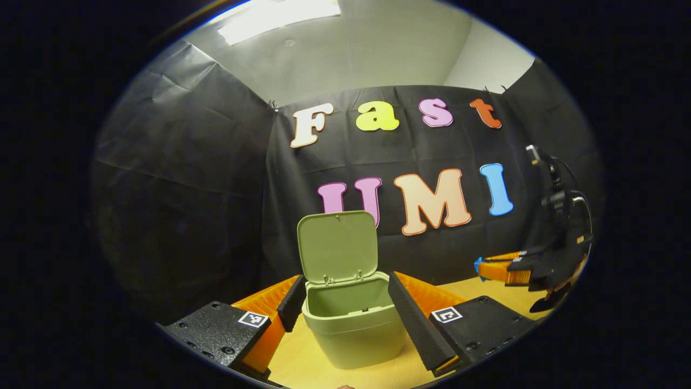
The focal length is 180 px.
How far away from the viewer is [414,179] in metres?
0.73

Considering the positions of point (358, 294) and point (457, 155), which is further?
point (457, 155)

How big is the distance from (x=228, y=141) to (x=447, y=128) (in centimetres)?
106.2

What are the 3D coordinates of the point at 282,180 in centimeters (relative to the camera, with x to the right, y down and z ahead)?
(-33.4, -9.9, 86.2)

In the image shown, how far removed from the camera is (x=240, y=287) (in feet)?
1.84

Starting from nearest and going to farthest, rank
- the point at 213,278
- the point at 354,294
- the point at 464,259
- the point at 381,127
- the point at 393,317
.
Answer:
the point at 393,317
the point at 354,294
the point at 213,278
the point at 464,259
the point at 381,127

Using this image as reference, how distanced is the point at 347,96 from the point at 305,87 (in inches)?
47.18

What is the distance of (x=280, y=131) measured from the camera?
2.995 feet

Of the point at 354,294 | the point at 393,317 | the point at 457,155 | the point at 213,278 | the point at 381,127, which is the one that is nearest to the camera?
the point at 393,317

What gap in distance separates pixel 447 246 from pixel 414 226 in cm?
19.6

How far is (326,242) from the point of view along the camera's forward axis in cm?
38.2

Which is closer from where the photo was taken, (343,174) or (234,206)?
(234,206)

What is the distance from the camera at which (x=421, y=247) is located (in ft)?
2.23

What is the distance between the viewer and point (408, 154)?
0.76 metres

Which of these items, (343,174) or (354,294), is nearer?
(354,294)

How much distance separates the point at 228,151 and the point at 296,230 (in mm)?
533

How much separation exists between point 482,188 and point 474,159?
16.8 cm

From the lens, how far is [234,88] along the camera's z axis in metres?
0.57

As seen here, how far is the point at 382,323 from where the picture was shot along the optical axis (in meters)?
0.23

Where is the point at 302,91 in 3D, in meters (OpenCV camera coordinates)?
(-0.522, -1.449, 1.685)

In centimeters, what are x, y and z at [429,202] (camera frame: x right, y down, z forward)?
(37.1, 2.8, 70.0)

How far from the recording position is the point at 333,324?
0.705 feet

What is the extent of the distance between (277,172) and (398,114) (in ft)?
2.44
